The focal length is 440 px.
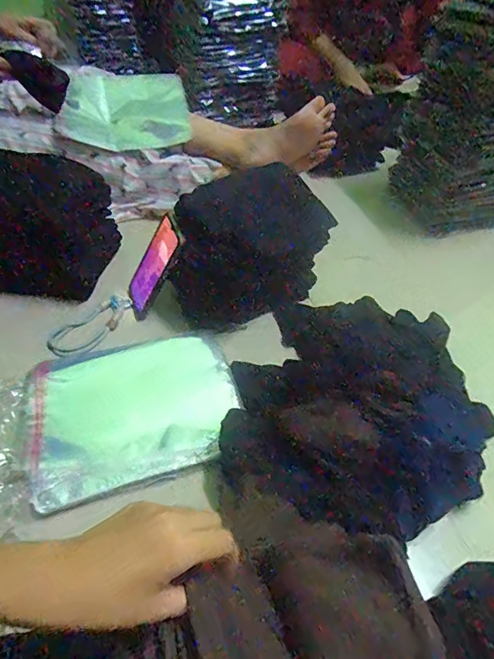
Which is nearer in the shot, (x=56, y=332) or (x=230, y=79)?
(x=56, y=332)

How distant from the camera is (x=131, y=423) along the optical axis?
1.862ft

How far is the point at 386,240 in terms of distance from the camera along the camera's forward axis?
1021mm

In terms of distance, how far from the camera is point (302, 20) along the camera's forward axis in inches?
35.22

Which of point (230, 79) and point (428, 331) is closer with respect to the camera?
point (428, 331)

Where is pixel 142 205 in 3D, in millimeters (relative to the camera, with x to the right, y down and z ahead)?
(-213, -254, 873)

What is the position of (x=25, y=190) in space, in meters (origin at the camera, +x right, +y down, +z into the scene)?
(-0.335, -0.211, 0.638)

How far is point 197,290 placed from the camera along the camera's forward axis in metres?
0.683

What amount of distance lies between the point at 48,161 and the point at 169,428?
0.472 meters

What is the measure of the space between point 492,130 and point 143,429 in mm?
806

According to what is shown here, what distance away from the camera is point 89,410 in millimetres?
578

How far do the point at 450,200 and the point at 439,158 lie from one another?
0.092 meters

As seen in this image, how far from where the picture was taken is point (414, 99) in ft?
2.834

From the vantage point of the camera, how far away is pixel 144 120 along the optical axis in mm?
830

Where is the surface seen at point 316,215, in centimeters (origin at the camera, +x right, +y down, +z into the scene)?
(10.8, -17.6, 67.3)

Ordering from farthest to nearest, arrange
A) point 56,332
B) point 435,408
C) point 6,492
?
point 56,332 → point 435,408 → point 6,492

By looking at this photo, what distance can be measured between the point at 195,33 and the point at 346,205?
1.570ft

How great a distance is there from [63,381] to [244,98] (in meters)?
0.749

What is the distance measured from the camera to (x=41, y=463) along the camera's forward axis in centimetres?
51.6

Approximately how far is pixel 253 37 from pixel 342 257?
1.701 ft

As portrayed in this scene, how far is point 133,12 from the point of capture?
2.999 ft

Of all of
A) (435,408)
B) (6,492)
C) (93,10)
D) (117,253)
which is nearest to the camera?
(6,492)

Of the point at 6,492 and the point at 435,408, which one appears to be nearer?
the point at 6,492
